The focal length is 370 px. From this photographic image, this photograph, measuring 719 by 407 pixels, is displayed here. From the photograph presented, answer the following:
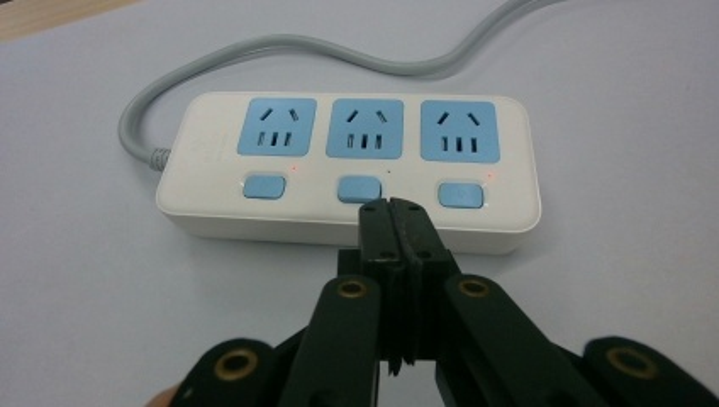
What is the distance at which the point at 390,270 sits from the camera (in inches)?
3.15

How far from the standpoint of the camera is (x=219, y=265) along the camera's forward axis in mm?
177

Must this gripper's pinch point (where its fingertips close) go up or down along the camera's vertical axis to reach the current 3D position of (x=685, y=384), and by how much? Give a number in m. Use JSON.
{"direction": "down", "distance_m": 0.018}

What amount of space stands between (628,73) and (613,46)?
0.074 feet

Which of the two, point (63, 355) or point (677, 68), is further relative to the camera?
point (677, 68)

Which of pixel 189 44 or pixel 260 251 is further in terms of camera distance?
pixel 189 44

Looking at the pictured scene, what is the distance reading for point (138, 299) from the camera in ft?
0.564

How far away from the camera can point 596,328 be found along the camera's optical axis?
153mm

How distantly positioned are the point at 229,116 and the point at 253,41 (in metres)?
0.083

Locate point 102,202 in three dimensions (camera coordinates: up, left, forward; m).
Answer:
(0.001, 0.139, 0.198)

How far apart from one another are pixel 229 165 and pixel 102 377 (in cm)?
10.6

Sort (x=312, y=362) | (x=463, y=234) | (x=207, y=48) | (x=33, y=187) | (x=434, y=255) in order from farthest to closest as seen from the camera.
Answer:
1. (x=207, y=48)
2. (x=33, y=187)
3. (x=463, y=234)
4. (x=434, y=255)
5. (x=312, y=362)

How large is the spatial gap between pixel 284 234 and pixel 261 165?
33mm

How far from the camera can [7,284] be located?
0.180 metres

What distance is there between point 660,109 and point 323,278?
202 millimetres

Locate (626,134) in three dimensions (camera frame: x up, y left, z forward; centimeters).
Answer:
(3.7, -14.1, 19.3)

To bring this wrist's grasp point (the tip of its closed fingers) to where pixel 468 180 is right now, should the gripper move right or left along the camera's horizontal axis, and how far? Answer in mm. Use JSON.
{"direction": "right", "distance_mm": 36}

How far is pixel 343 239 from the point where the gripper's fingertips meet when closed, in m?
0.055

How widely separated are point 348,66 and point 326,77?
1.5 centimetres

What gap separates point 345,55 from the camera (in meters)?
0.228

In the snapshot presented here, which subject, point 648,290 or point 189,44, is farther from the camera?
point 189,44

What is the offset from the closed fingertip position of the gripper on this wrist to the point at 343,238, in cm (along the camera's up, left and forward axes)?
(-0.8, 1.7, 5.0)

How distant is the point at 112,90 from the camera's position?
235 millimetres

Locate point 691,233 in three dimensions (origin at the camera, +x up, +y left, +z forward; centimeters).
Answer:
(-1.3, -15.2, 16.8)

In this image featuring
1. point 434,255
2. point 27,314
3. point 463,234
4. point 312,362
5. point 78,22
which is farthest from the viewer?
point 78,22

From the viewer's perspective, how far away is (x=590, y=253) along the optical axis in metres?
0.167

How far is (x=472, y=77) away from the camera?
0.218m
